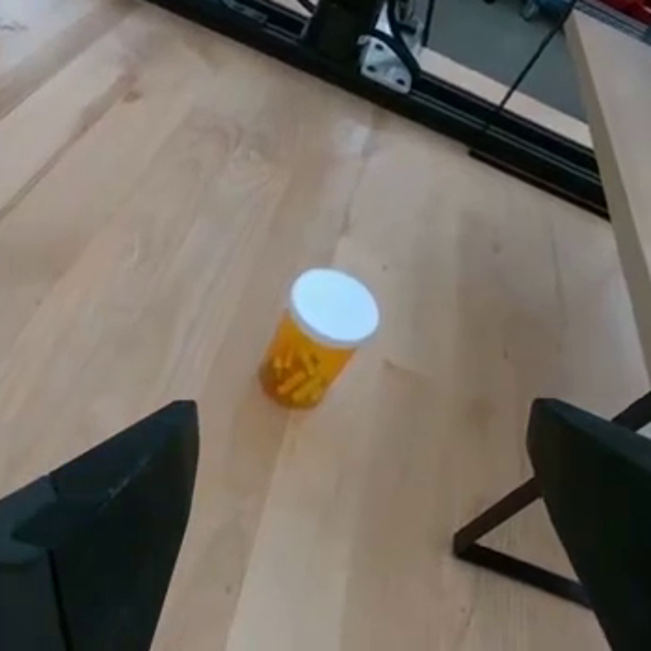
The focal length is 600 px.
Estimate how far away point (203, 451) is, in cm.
28.8
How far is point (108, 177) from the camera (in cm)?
38.5
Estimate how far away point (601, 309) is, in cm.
48.4
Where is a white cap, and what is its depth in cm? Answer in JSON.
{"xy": [332, 304], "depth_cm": 28.6}
